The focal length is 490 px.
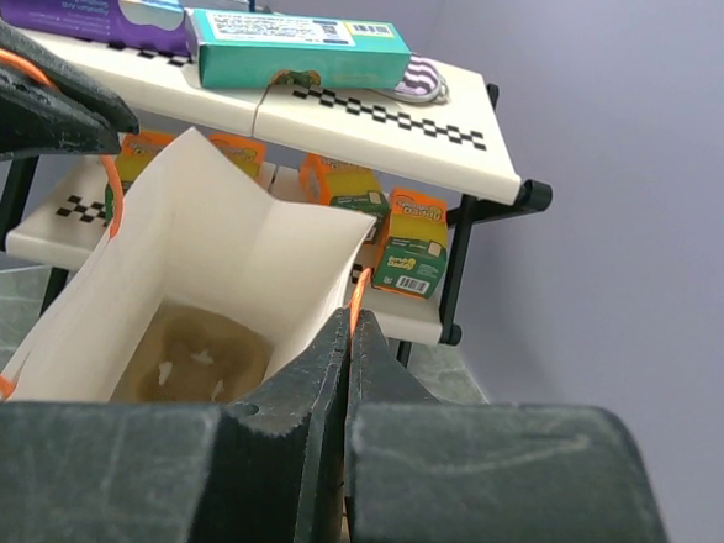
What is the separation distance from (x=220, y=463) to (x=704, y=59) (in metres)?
0.603

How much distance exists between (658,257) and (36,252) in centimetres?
66.3

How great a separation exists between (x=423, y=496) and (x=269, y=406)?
5.0 cm

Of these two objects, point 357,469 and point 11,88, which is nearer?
point 357,469

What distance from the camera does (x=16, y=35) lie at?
0.130m

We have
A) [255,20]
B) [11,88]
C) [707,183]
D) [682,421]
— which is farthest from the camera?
[682,421]

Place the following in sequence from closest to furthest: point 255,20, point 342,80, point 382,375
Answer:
1. point 382,375
2. point 255,20
3. point 342,80

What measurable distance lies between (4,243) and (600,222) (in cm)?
66.5

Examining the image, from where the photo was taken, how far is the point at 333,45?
40.5 centimetres

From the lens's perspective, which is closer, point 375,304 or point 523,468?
point 523,468

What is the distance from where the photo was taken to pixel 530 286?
0.710 m

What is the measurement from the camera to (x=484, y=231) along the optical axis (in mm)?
784

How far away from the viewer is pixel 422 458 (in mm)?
32

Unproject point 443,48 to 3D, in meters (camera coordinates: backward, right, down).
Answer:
(-0.797, 0.136, -0.372)

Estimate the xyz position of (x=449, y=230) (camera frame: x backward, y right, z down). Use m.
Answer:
(-0.599, 0.109, -0.051)

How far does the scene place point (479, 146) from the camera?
0.446 metres

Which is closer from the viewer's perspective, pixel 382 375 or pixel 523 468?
pixel 523 468

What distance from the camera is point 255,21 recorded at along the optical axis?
15.38 inches

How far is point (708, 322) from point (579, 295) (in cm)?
15.8

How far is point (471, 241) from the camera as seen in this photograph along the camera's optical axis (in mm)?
811

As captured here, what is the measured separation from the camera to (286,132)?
0.389 m

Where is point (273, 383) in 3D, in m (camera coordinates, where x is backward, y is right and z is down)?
(-0.090, -0.016, 0.020)

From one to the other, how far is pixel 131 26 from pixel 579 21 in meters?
0.508
